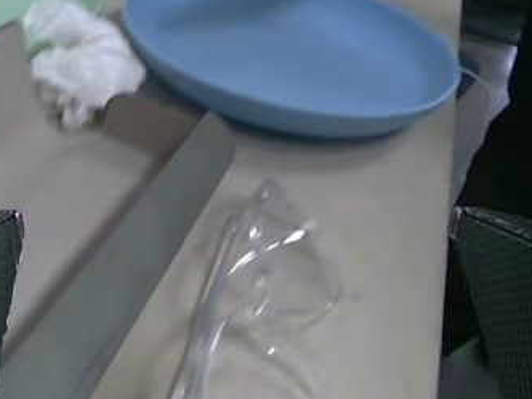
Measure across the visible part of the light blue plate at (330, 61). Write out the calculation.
Physical size ≈ 18.5 cm
Edge pixels: (123, 12), (452, 91)
Size in pixels = √((452 - 123)² + (91 - 12)²) = 338 px
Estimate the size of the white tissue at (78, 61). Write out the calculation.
Physical size ≈ 5.7 cm
Edge pixels: (38, 2), (106, 103)
Size in pixels = √((106 - 38)² + (103 - 2)²) = 122 px
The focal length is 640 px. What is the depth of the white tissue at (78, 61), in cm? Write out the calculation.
Depth = focal length · physical size / size in pixels = 640 · 5.7 / 122 = 29.9 cm
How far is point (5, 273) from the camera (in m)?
0.092
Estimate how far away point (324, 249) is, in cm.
25.2
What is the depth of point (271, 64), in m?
0.374
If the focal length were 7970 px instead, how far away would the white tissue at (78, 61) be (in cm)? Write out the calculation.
Depth = focal length · physical size / size in pixels = 7970 · 5.7 / 122 = 372.4 cm
